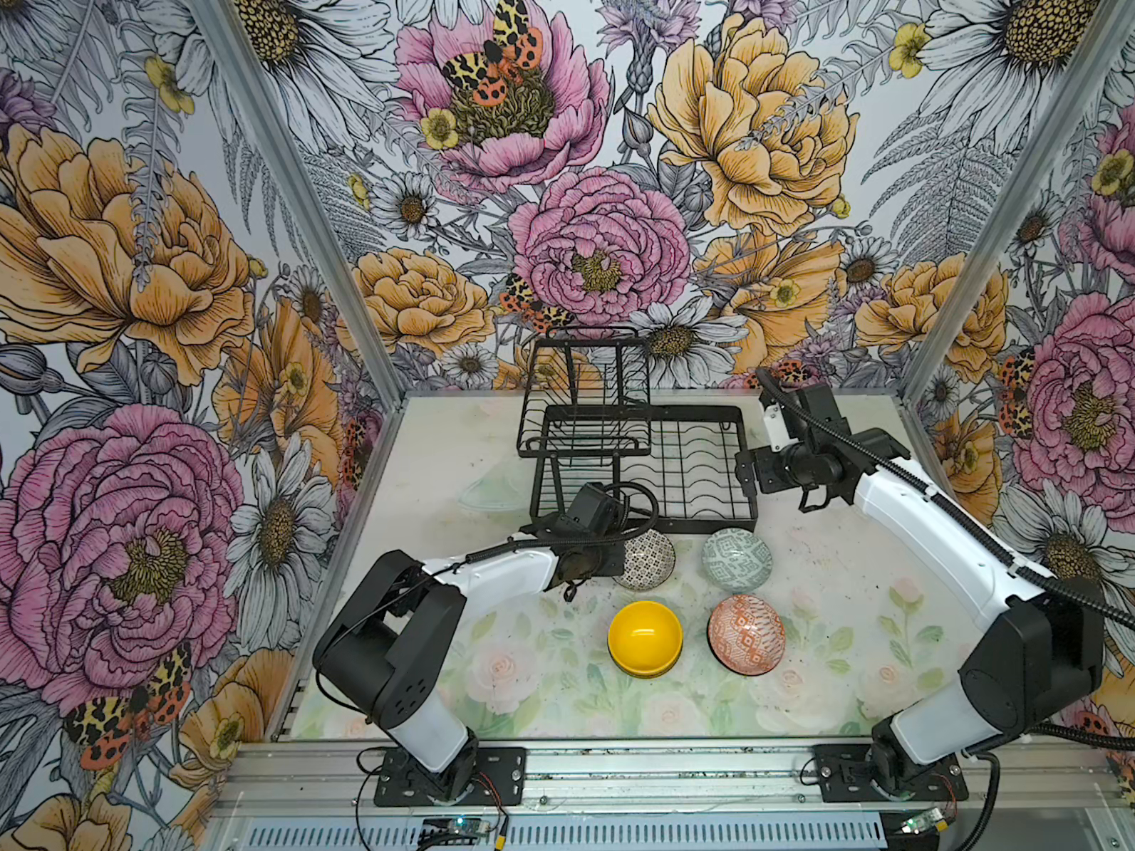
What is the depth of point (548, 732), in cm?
79.2
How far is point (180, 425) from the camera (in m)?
0.676
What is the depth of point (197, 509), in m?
0.707
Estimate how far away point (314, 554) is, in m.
0.970
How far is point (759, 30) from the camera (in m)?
0.764
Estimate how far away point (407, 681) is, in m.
0.458
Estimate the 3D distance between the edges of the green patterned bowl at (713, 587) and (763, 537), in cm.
12.2
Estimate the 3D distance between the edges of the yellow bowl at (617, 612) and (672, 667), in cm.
11.5
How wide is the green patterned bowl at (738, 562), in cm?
11.7
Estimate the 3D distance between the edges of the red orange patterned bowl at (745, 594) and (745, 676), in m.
0.119
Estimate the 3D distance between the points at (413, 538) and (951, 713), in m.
0.876
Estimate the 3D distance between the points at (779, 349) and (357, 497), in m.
0.949
